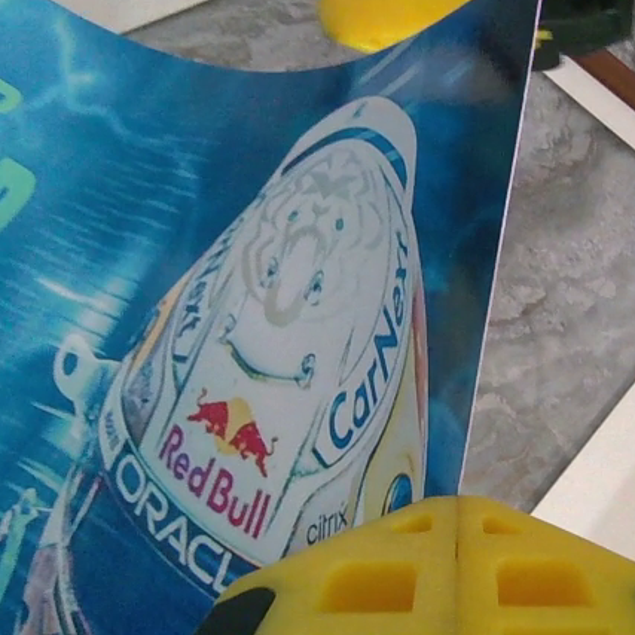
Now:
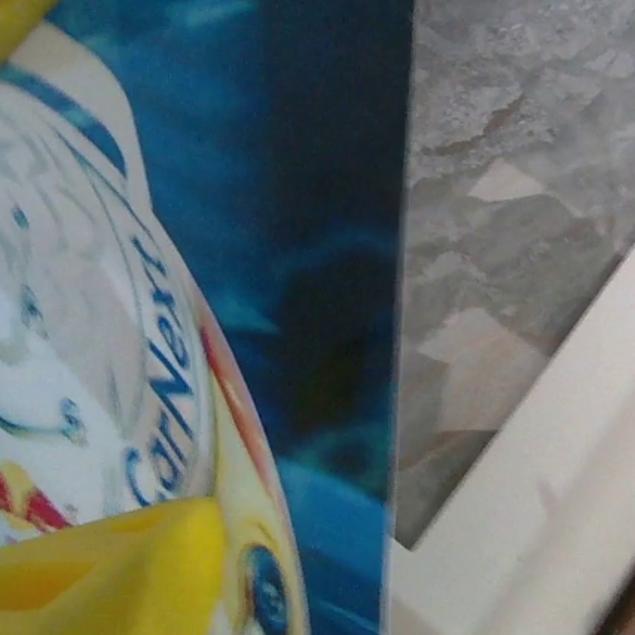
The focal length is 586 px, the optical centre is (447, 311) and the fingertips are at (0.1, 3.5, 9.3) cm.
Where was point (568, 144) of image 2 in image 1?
[573, 334]
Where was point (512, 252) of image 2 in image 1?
[533, 400]
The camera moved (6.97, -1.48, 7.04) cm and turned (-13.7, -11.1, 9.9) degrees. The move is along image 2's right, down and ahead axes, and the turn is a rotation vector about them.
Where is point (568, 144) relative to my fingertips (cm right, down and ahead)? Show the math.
Same point in image 1: (573, 334)
Lens distortion: small
Without the rotation = (573, 334) rotated by (13.7, 11.1, -9.9) degrees = (693, 155)
Disparity in x = 693 - 568 = 125 px
Pixels from centre = 693 - 447 = 246 px
Depth = (focal length * move right - pixels from centre * move ahead) / disparity = (586 * 6.97 - 246 * 7.04) / 125 = (4084.42 - 1731.84) / 125 = 2352.58 / 125 = 18.8 cm
Right of the camera = (x - centre x) * depth / focal length = (568 - 447) * 18.8 / 586 = 3.9 cm
Down from the camera = (y - centre y) * depth / focal length = (144 - 311) * 18.8 / 586 = -5.4 cm
From the fingertips = (right, down, depth) - fingertips = (3.9, -5.4, 18.8) - (0.1, 3.5, 9.3) = (3.8, -8.9, 9.5) cm
Between the fingers? no
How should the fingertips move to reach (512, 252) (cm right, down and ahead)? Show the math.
Same point in image 1: (533, 400)
Lens distortion: small
Without the rotation = (533, 400) rotated by (13.7, 11.1, -9.9) degrees = (656, 233)
Disparity in x = 656 - 512 = 144 px
Pixels from centre = 656 - 447 = 209 px
Depth = (focal length * move right - pixels from centre * move ahead) / disparity = (586 * 6.97 - 209 * 7.04) / 144 = (4084.42 - 1471.36) / 144 = 2613.06 / 144 = 18.1 cm
Right of the camera = (x - centre x) * depth / focal length = (512 - 447) * 18.1 / 586 = 2.0 cm
Down from the camera = (y - centre y) * depth / focal length = (252 - 311) * 18.1 / 586 = -1.8 cm
From the fingertips = (right, down, depth) - fingertips = (2.0, -1.8, 18.1) - (0.1, 3.5, 9.3) = (1.9, -5.3, 8.8) cm
Between the fingers? no
